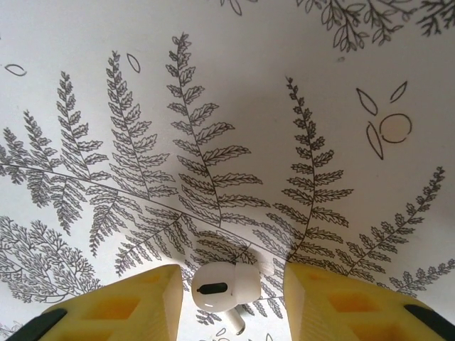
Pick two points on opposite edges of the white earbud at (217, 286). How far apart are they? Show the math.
True size ≈ 2.0 cm
Endpoints: (194, 276), (249, 302)
Apparent size = √((249 - 194)² + (302 - 276)²) = 61 px
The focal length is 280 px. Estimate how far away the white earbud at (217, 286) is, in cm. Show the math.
Distance from the camera = focal length × true size / apparent size = 280 × 2.0 / 61 = 9.2 cm
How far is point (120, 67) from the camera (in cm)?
7.4
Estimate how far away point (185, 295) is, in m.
0.107
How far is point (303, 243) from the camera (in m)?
0.086
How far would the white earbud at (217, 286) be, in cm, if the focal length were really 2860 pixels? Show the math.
Distance from the camera = focal length × true size / apparent size = 2860 × 2.0 / 61 = 93.8 cm
